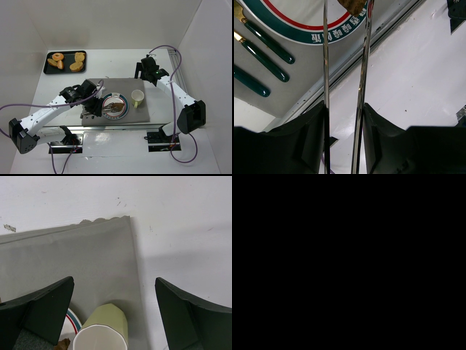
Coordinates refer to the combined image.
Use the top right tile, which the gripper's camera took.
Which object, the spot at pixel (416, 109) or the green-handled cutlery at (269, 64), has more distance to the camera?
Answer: spot at pixel (416, 109)
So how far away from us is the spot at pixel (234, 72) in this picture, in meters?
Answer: 0.209
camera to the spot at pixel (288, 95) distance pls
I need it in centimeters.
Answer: 26.3
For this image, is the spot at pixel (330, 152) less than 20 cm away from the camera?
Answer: No
